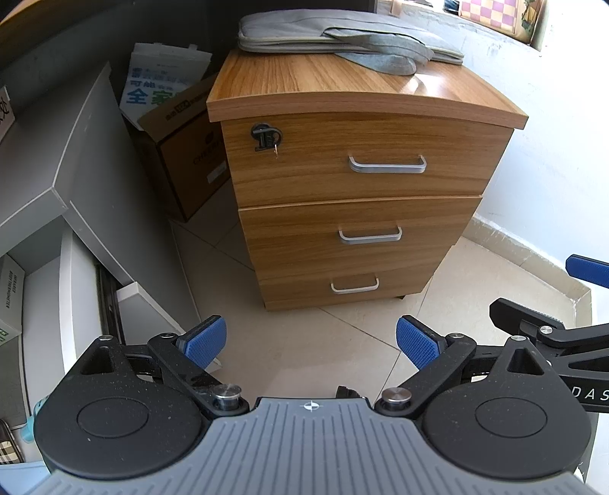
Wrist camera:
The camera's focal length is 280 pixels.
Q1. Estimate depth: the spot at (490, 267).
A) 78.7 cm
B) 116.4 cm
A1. A

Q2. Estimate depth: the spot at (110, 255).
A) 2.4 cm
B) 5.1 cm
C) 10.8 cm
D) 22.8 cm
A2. D

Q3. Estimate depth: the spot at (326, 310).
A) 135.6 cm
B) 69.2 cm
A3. B

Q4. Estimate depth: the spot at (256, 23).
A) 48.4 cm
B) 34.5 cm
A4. B

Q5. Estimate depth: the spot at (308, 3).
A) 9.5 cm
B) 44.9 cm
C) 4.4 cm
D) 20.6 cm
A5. B

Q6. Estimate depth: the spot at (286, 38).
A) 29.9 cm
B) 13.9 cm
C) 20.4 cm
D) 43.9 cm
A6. A

